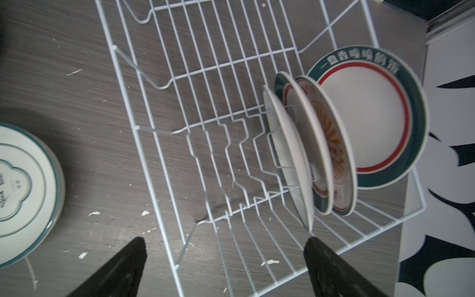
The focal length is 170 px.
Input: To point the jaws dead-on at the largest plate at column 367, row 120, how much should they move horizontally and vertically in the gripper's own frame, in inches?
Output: right 6.3 inches / up 1.2 inches
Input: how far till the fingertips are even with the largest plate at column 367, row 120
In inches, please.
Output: approximately 4.9 inches
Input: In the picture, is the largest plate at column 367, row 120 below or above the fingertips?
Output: above
